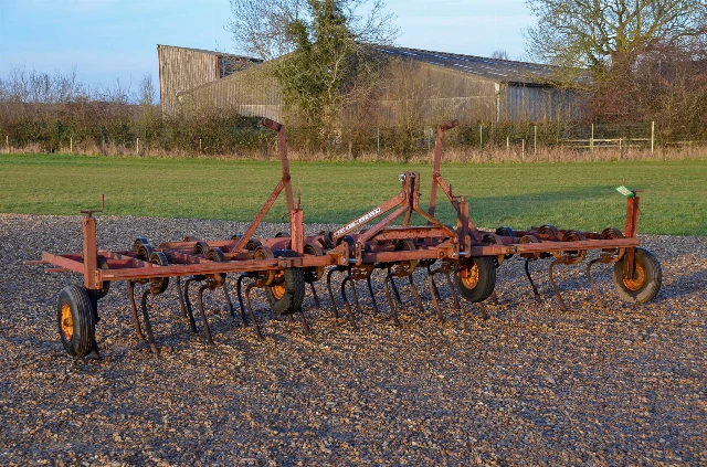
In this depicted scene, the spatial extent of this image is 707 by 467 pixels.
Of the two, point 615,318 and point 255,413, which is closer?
point 255,413

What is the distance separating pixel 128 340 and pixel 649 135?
35.1 meters

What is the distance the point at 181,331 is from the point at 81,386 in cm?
159

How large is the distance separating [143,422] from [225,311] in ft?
9.85

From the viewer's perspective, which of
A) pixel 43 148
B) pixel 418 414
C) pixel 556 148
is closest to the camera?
pixel 418 414

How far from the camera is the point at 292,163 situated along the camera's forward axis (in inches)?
1462

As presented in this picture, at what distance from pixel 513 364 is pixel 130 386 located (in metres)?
2.59

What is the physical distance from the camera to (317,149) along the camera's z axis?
39.3 metres

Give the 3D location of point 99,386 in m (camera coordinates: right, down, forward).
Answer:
(-1.62, 0.98, 5.38)

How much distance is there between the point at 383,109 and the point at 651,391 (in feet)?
119

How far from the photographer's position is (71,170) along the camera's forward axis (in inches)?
1230

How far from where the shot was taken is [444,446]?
4379mm

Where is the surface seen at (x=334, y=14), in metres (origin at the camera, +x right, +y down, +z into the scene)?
(-0.93, -10.50, 40.53)

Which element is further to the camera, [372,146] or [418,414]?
[372,146]

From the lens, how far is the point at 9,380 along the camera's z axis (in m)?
5.52

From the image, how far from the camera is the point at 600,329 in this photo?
6.97 meters

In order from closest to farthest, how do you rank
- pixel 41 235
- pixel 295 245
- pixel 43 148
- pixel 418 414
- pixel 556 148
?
1. pixel 418 414
2. pixel 295 245
3. pixel 41 235
4. pixel 556 148
5. pixel 43 148

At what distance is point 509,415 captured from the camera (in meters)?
4.85

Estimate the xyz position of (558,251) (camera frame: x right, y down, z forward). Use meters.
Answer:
(1.75, 0.15, 7.20)

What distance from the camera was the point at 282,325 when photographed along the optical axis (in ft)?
23.4

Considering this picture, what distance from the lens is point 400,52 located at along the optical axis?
4541 cm

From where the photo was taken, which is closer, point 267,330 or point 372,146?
point 267,330

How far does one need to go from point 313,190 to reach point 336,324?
14.9m
